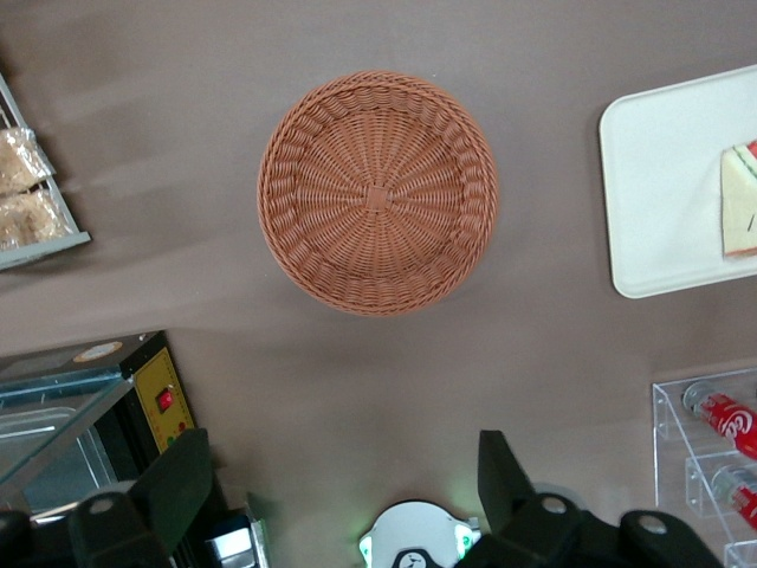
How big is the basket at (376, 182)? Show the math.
Physical size: about 29.2 cm
Opposite edges: (377, 71), (377, 315)
Size in the image = 315 - 71 = 244 px
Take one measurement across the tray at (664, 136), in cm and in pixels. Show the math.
Physical size: about 26.8 cm
Opposite edges: (676, 84), (693, 286)
Size in the image = sqrt((693 - 676)^2 + (286 - 84)^2) = 203 px
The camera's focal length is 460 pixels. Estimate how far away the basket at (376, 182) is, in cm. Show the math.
Depth = focal length * physical size / size in the image = 460 * 29.2 / 244 = 55.0 cm
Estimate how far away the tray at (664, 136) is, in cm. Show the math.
Depth = focal length * physical size / size in the image = 460 * 26.8 / 203 = 60.7 cm
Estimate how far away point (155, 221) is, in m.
0.628
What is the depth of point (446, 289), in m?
0.588
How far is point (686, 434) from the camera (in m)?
0.698
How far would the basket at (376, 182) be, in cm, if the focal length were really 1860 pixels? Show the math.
Depth = focal length * physical size / size in the image = 1860 * 29.2 / 244 = 222.6 cm
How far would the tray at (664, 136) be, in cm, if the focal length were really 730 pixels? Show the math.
Depth = focal length * physical size / size in the image = 730 * 26.8 / 203 = 96.4 cm
